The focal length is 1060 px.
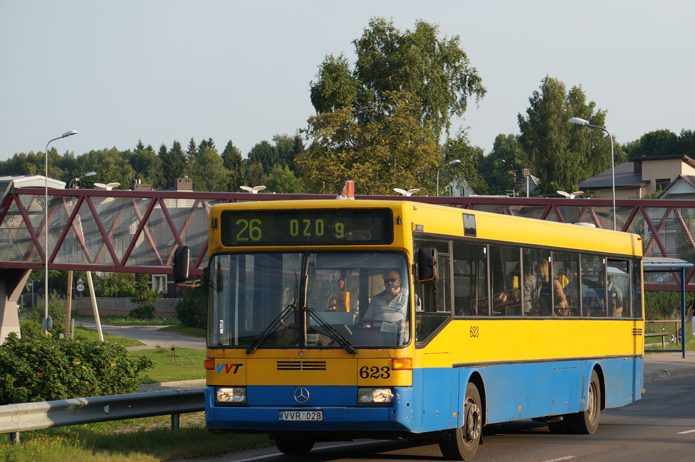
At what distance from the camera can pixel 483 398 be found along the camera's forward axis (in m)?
12.6

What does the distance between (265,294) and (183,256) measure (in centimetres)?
97

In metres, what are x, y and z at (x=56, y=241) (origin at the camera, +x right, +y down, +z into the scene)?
(-14.44, 0.54, 52.43)

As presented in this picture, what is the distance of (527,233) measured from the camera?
14.0 meters

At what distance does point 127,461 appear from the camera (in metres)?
11.4

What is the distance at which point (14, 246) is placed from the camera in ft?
177

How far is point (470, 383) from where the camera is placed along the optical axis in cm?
1224

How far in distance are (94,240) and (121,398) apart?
39.8 m

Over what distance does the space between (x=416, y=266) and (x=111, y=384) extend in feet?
28.0

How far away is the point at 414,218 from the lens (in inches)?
442

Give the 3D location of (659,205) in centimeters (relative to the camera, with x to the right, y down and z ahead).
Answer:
(1371, -111, 4638)

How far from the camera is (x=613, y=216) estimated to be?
42919 mm

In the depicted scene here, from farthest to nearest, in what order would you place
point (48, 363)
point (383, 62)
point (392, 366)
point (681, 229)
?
1. point (383, 62)
2. point (681, 229)
3. point (48, 363)
4. point (392, 366)

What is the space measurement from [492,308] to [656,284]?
32.9 m

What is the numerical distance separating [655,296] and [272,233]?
139 ft

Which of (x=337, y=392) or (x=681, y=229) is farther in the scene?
(x=681, y=229)

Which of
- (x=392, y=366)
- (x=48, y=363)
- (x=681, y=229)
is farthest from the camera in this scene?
(x=681, y=229)

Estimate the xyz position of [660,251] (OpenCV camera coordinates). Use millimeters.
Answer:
(14396, 930, 48591)

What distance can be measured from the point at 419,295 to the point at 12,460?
4569 millimetres

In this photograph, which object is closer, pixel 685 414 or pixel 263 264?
pixel 263 264

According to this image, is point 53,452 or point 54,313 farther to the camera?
point 54,313

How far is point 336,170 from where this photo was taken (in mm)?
59521

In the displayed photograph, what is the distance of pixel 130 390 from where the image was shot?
18180 mm
